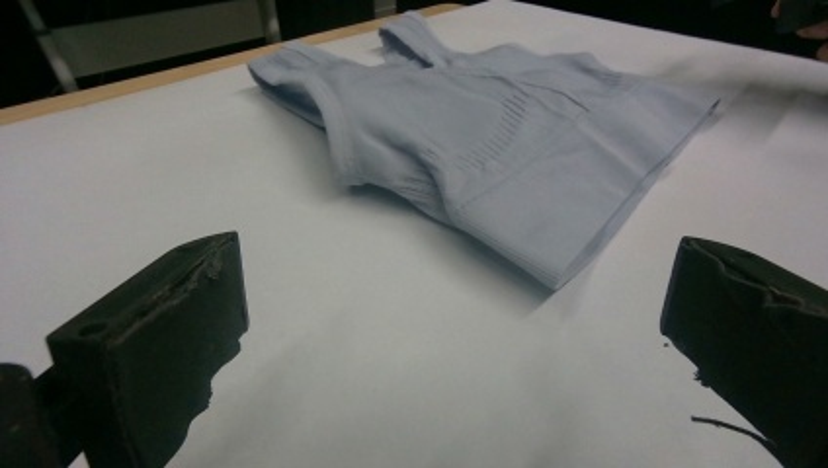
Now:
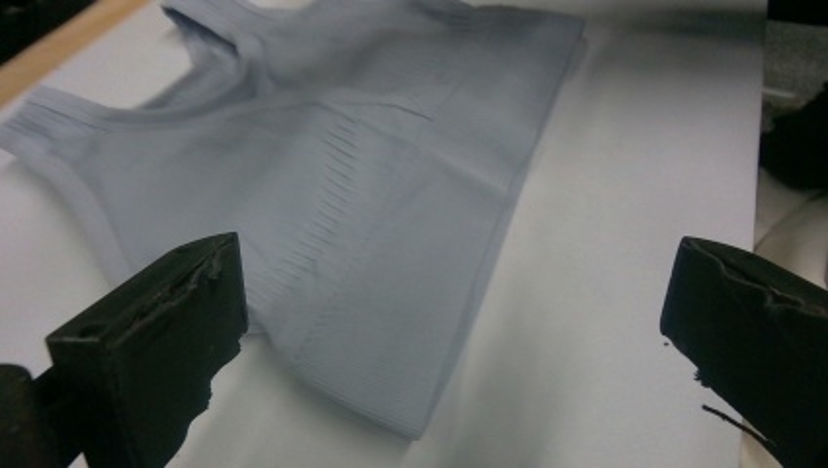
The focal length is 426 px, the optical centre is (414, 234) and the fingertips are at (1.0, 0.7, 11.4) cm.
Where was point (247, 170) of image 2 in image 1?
[439, 104]
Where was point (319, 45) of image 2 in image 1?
[495, 67]
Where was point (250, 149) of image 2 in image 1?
[444, 94]
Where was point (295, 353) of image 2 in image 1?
[461, 205]
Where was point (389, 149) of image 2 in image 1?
[552, 119]
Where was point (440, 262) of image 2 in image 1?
[581, 198]
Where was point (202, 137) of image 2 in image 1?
[410, 78]
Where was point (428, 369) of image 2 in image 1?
[567, 249]
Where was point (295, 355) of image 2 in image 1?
[462, 205]
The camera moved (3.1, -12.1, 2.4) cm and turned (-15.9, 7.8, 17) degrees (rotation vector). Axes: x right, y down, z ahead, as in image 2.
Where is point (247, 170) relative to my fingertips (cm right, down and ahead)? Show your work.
Match in image 1: (439, 104)
Lens distortion: small
Corrected for the turn = (439, 104) rotated by (15.9, -7.8, -17) degrees = (317, -34)
Disparity in y = -34 - 170 = -204 px
Pixels from centre = -34 - 234 = -268 px
Depth = (focal length * move down - pixels from centre * move ahead) / disparity = (426 * (-12.1) - (-268) * 2.4) / (-204) = (-5154.6 - (-643.2)) / (-204) = -4511.4 / (-204) = 22.1 cm
Right of the camera = (x - centre x) * depth / focal length = (247 - 414) * 22.1 / 426 = -8.7 cm
Down from the camera = (y - centre y) * depth / focal length = (170 - 234) * 22.1 / 426 = -3.3 cm
From the fingertips = (right, down, depth) - fingertips = (-8.7, -3.3, 22.1) - (1.0, 0.7, 11.4) = (-9.7, -4.0, 10.7) cm
Between the fingers? no
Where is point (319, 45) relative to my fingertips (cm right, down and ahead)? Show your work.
Match in image 1: (495, 67)
Lens distortion: small
Corrected for the turn = (495, 67) rotated by (15.9, -7.8, -17) degrees = (365, -98)
Disparity in y = -98 - 45 = -143 px
Pixels from centre = -98 - 234 = -332 px
Depth = (focal length * move down - pixels from centre * move ahead) / disparity = (426 * (-12.1) - (-332) * 2.4) / (-143) = (-5154.6 - (-796.8)) / (-143) = -4357.8 / (-143) = 30.5 cm
Right of the camera = (x - centre x) * depth / focal length = (319 - 414) * 30.5 / 426 = -6.8 cm
Down from the camera = (y - centre y) * depth / focal length = (45 - 234) * 30.5 / 426 = -13.5 cm
From the fingertips = (right, down, depth) - fingertips = (-6.8, -13.5, 30.5) - (1.0, 0.7, 11.4) = (-7.8, -14.2, 19.1) cm
Between the fingers? no
